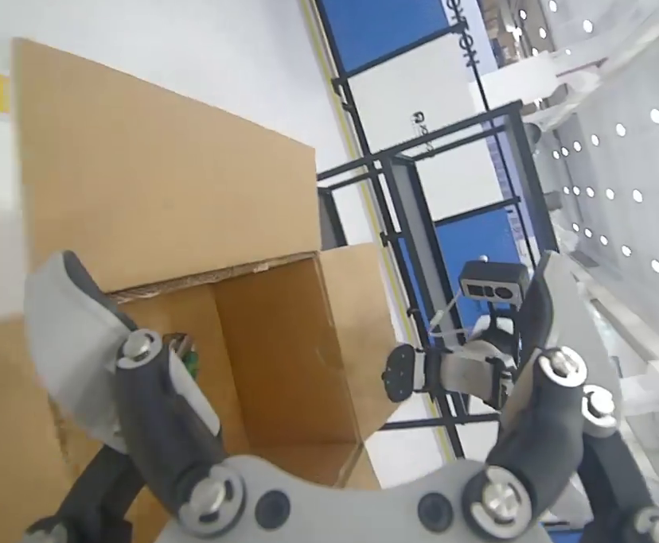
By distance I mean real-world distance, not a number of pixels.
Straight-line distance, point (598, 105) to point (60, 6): 665.1 cm.
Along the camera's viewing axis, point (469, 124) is 88.1 cm out.
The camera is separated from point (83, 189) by 17.6 cm.
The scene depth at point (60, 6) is 106.3 cm.
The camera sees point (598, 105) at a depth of 523.3 cm.
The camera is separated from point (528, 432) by 7.1 cm.
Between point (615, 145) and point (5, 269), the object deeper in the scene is point (615, 145).
